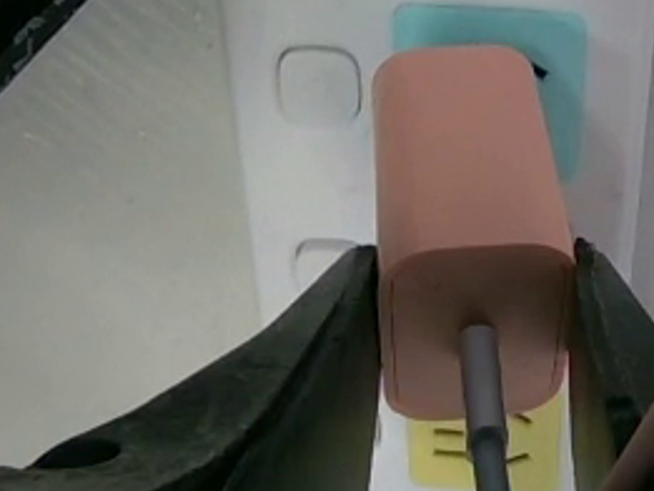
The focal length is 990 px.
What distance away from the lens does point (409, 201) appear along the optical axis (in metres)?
0.140

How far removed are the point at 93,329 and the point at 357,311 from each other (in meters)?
0.158

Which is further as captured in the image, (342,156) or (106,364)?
(106,364)

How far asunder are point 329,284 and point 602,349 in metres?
0.041

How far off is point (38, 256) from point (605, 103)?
0.495 feet

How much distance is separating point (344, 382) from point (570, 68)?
0.091m

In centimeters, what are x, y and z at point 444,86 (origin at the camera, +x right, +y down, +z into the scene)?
(1.9, -2.5, 15.5)

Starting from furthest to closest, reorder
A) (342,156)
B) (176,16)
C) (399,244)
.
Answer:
(176,16) → (342,156) → (399,244)

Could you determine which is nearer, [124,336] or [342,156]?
[342,156]

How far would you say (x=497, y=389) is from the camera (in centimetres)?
9.2

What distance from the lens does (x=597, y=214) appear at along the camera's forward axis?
183 millimetres

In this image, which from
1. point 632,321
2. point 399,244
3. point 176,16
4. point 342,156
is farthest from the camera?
point 176,16

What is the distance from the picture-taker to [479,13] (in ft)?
0.535

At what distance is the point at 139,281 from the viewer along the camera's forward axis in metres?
0.257

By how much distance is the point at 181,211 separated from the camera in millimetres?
243

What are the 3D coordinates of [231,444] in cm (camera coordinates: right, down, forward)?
(-0.7, 1.5, 8.2)

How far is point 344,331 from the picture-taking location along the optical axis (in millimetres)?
114

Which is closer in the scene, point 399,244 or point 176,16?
point 399,244

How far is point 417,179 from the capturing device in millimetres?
143

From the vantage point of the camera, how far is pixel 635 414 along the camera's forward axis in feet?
0.285

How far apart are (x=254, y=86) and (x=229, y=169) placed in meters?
0.053

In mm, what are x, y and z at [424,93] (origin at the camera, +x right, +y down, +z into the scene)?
(15, -24, 155)

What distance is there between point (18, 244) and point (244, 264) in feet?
0.182
